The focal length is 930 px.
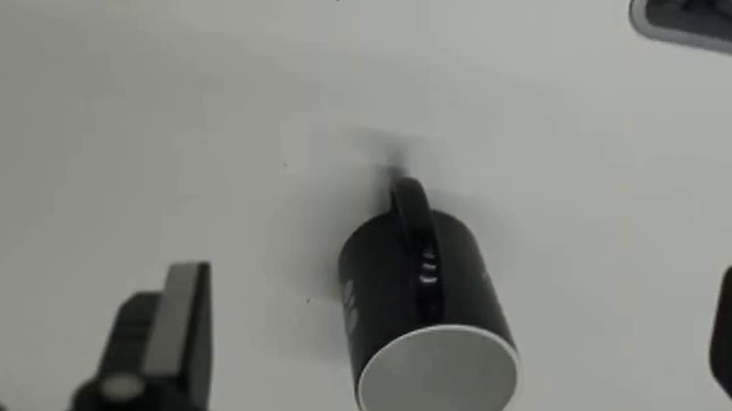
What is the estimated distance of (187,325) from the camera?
131 millimetres

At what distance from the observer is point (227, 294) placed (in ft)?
1.804

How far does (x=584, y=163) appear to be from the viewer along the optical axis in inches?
20.76

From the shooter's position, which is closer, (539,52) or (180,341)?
(180,341)

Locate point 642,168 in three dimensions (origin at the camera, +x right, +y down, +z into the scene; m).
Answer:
(0.153, -0.021, 0.534)

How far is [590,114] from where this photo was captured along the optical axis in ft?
1.672

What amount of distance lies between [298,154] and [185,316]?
0.371 m

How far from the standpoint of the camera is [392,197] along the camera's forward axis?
505 mm

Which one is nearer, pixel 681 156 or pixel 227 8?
pixel 227 8

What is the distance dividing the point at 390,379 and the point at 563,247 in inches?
6.00

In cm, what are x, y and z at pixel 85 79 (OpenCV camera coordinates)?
(-14.2, -6.4, 46.1)

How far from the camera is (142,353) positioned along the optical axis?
12.5 centimetres

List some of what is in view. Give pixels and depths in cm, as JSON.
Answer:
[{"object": "handle", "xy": [414, 215], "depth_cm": 46.7}]

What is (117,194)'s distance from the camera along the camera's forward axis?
502 mm

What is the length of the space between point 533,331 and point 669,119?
0.159 meters

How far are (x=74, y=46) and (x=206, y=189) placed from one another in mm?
106

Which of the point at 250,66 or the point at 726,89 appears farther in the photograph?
the point at 726,89

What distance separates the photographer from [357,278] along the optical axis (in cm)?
50.0
